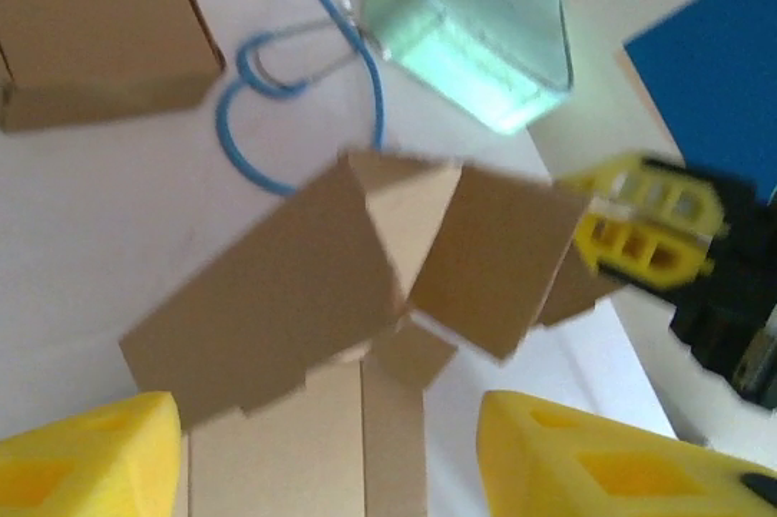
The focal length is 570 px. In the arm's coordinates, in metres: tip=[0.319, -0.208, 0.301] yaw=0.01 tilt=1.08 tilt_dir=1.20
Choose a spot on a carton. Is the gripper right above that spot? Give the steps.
Carton: at (277, 300)
Where the gripper would land: (36, 494)
Error right in the picture ≈ 0.024 m
Error up in the picture ≈ 0.047 m
Picture right, in the arm's axes = (cos(yaw), sin(yaw)) = (cos(0.01), sin(0.01)) = (1.000, 0.010)
Picture up, in the arm's axes = (-sin(yaw), cos(yaw)) = (-0.010, 1.000)
Move = error right · picture right + error up · picture up = 0.024 · (1.000, 0.010) + 0.047 · (-0.010, 1.000) = (0.024, 0.047) m
Target = tip + move = (0.319, -0.208) + (0.024, 0.047) = (0.343, -0.161) m
Length of the move = √(0.024² + 0.047²) = 0.053 m
Lined up (within 0.02 m)? 0.053 ≥ 0.02, so no
